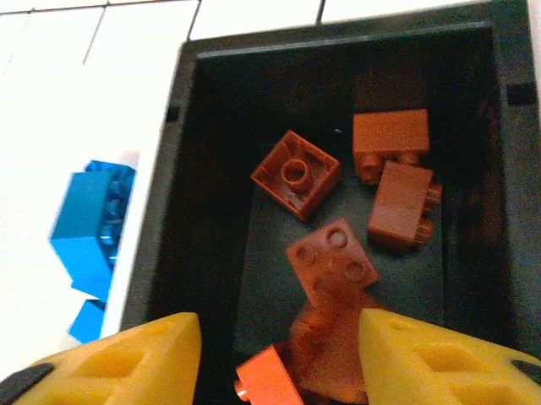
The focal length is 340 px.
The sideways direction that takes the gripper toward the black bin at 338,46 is right.
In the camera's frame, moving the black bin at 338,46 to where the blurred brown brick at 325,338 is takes 0.0 inches left, 4.3 inches down and 0.8 inches forward.
